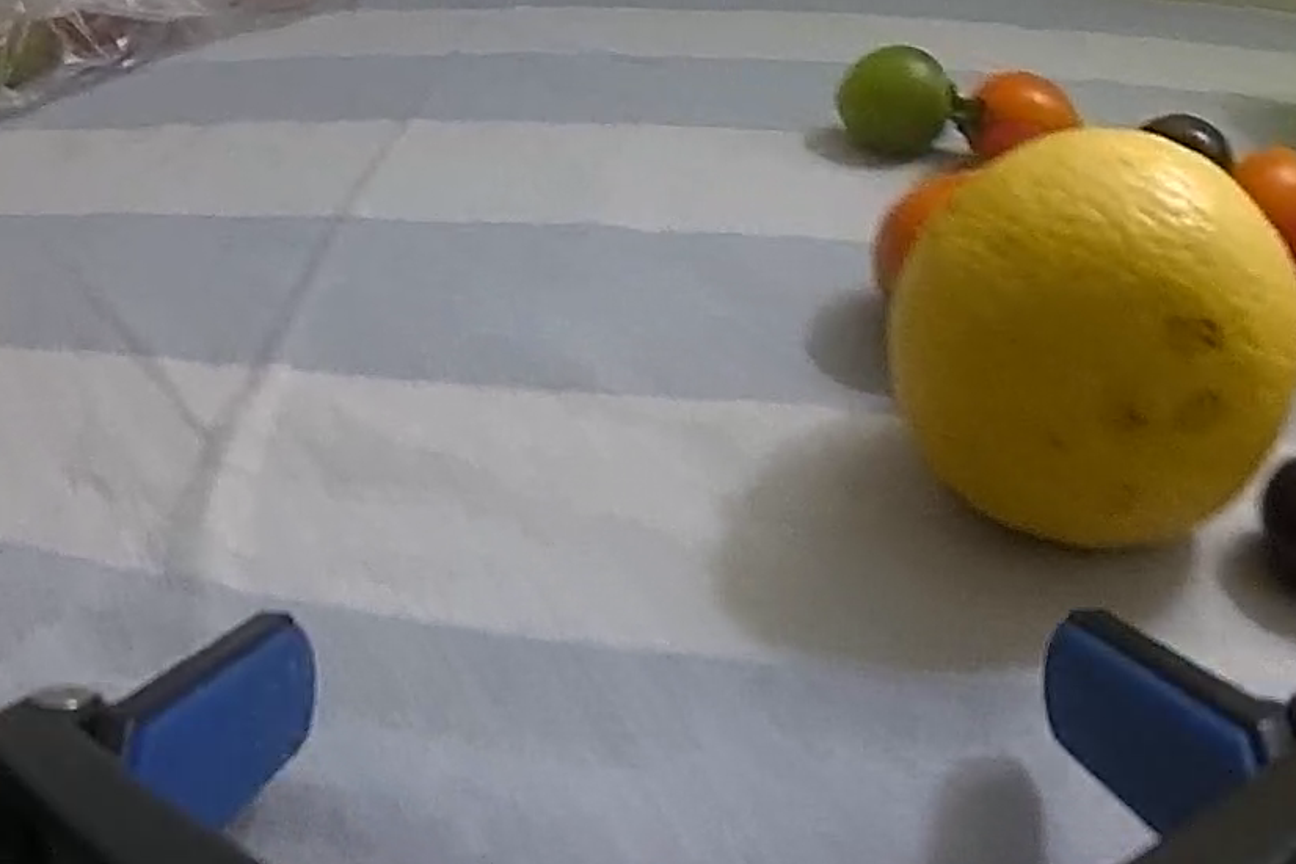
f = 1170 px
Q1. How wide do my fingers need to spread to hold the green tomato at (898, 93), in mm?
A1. 28 millimeters

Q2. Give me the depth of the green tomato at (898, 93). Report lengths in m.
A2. 0.29 meters

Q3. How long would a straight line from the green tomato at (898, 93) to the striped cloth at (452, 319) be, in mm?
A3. 129 millimeters

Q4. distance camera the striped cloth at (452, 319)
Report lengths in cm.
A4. 25 centimeters

